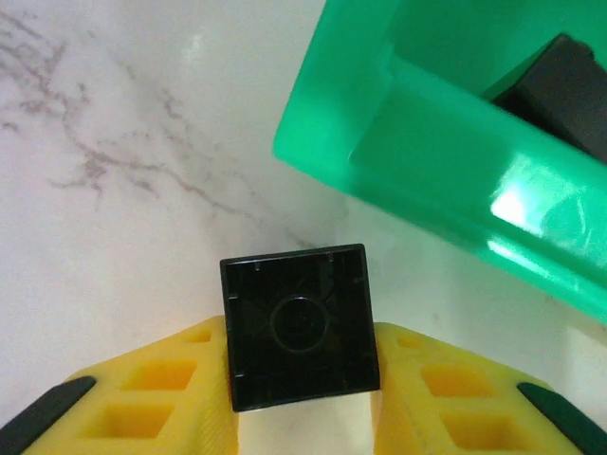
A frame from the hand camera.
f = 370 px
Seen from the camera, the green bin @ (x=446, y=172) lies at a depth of 2.7 inches.
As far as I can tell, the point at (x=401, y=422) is 2.5 inches from the camera.
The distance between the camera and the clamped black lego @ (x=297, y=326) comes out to 3.3 inches.
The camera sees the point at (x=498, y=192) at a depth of 2.8 inches.
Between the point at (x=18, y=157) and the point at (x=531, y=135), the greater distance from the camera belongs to the point at (x=18, y=157).
